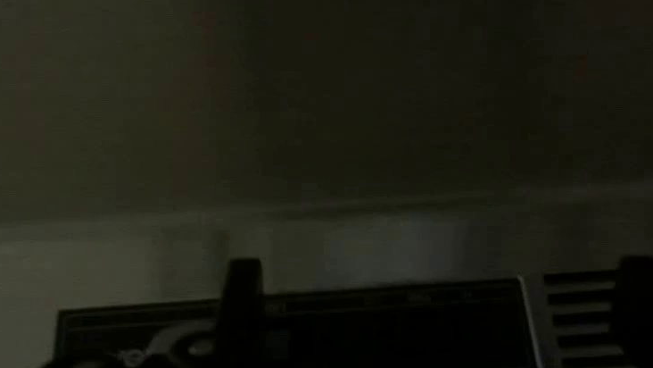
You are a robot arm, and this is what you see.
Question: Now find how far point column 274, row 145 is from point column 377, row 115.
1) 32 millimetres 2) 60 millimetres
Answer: 1

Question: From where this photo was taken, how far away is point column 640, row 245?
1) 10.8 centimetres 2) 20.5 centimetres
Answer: 2

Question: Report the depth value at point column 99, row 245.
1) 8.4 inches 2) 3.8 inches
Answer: 1

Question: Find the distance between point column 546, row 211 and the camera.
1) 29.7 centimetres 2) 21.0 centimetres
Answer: 2

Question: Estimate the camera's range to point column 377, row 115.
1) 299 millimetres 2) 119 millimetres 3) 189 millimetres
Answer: 3

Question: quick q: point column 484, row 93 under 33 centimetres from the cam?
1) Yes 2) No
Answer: 1

